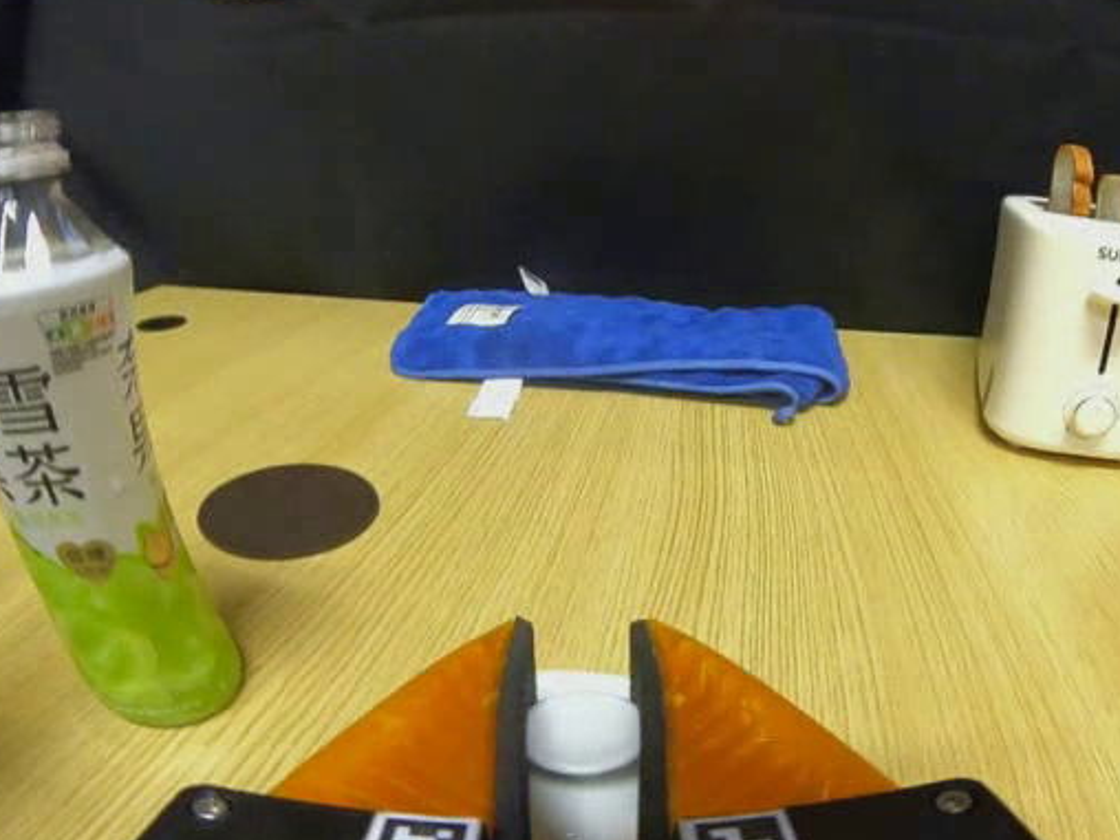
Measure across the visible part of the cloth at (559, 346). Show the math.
Real size ≈ 35.6 cm
Opposite edges: (393, 343), (843, 353)
Apparent size = √((843 - 393)² + (353 - 343)²) = 450 px
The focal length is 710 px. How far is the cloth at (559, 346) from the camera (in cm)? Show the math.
Distance from the camera = focal length × real size / apparent size = 710 × 35.6 / 450 = 56.2 cm
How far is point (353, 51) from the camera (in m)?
0.631
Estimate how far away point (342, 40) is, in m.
0.629
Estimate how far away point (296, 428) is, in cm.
43.4
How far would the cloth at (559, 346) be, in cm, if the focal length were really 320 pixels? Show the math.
Distance from the camera = focal length × real size / apparent size = 320 × 35.6 / 450 = 25.3 cm
